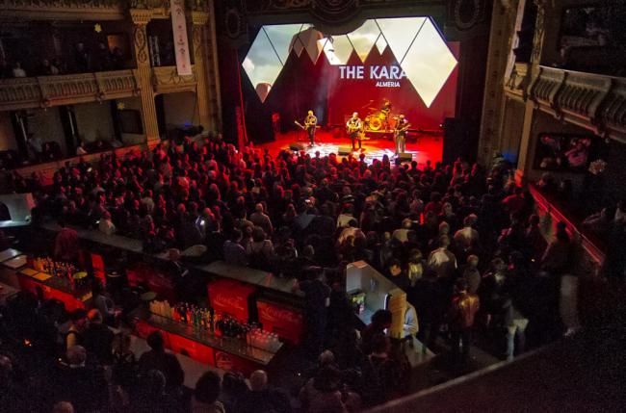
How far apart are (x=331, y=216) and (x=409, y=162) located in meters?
8.93

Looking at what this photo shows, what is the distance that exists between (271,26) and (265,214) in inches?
521

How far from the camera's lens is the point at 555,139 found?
10.2 meters

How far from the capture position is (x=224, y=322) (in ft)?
20.4

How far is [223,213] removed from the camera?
8773mm

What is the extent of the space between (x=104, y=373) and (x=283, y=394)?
7.18 feet

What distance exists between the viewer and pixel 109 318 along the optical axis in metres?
6.11

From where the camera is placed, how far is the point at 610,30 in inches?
322

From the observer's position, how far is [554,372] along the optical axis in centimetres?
67

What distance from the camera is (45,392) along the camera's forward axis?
4.97 metres

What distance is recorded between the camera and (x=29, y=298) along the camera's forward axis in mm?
5770

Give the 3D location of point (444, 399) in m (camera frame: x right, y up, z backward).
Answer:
(0.21, -0.31, -0.69)

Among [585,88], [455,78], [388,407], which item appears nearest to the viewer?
[388,407]

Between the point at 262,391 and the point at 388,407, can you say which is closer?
the point at 388,407

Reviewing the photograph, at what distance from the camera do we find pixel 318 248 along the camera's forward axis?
7027 millimetres

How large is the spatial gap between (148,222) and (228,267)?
1992 millimetres

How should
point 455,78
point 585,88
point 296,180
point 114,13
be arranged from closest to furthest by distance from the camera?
point 585,88 → point 296,180 → point 114,13 → point 455,78

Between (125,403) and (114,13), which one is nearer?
(125,403)

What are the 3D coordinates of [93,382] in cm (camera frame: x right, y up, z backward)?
(-241, -194, -469)

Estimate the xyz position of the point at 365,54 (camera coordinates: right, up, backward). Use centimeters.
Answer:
(252, 731, -2047)

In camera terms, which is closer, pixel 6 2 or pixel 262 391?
pixel 262 391

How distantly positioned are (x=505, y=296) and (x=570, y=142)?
20.4 ft

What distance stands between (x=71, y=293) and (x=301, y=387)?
16.9 ft
